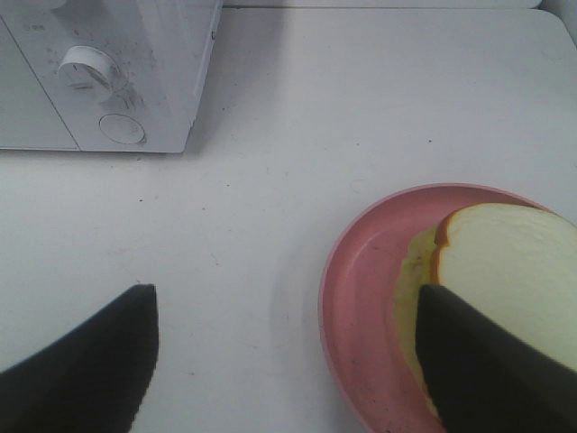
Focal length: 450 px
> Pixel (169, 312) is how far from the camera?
~33.1 cm
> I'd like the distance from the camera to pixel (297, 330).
~32.1 cm
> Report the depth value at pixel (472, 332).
~9.1 cm
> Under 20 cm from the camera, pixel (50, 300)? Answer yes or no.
no
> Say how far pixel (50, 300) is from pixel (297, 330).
~18.5 cm
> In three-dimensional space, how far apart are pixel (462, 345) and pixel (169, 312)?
~27.1 cm
